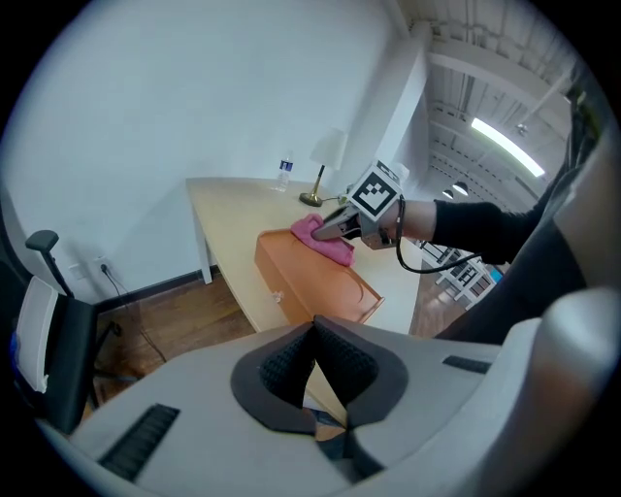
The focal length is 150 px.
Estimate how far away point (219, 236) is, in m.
0.338
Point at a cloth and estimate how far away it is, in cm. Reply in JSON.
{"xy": [329, 244], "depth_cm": 31.5}
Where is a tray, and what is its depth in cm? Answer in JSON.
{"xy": [315, 281], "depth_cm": 24.2}
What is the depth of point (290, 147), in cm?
84.7
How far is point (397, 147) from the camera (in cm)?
137.7
